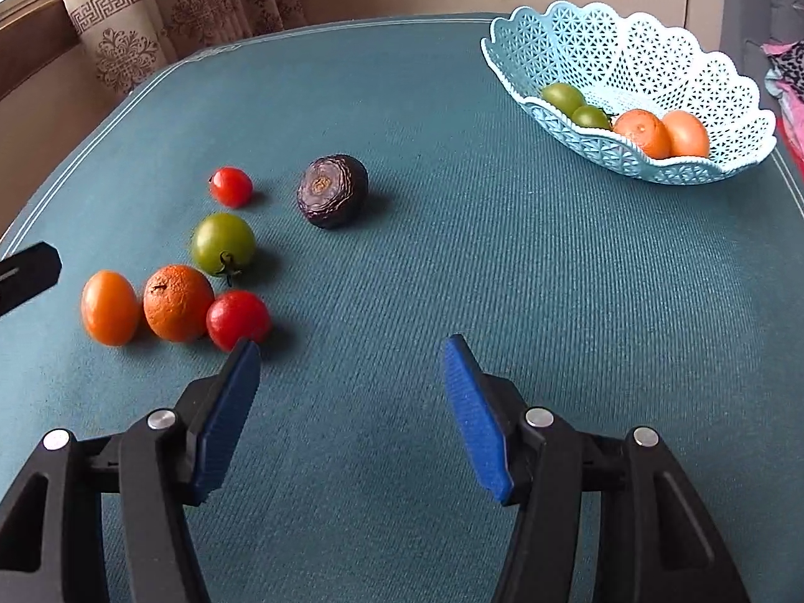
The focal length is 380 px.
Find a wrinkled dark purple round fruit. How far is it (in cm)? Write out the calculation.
Position in the image: (331, 195)
Endpoints: (317, 225), (348, 156)
Apparent span = sqrt((348 - 317)^2 + (225 - 156)^2) = 76 px
Actual span ≈ 4.2 cm
Depth = focal length * actual span / apparent span = 380 * 4.2 / 76 = 21.0 cm
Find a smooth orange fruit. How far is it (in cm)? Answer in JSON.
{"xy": [179, 296], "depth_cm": 16.6}
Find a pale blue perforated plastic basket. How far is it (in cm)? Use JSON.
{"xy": [625, 63], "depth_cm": 23.7}
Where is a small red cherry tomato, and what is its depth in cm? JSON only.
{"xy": [231, 186], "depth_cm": 23.1}
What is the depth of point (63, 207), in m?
0.309
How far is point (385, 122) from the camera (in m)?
0.274
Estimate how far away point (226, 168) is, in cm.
23.5
